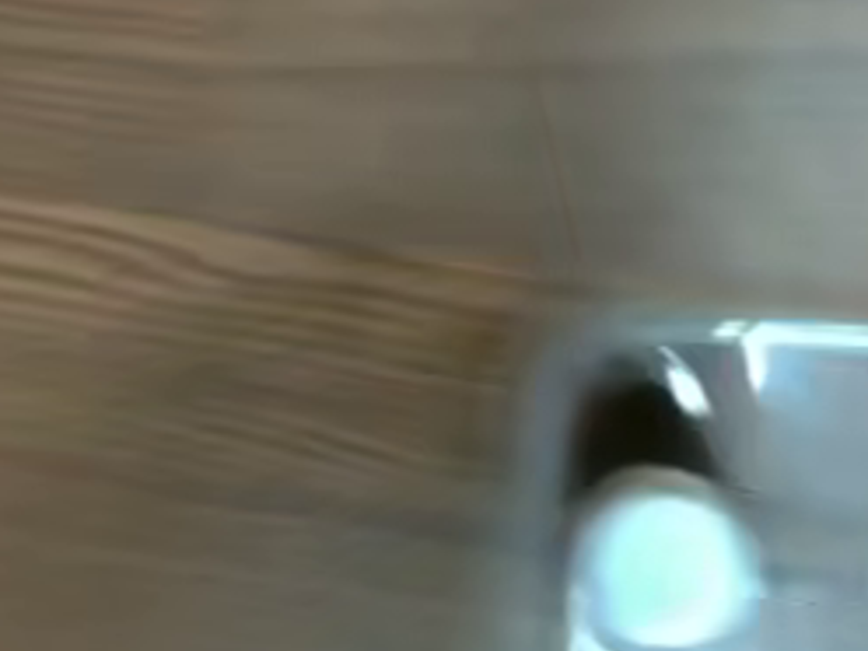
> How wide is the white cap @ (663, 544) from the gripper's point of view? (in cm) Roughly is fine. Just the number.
3
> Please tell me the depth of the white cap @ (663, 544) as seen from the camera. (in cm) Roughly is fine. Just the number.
20
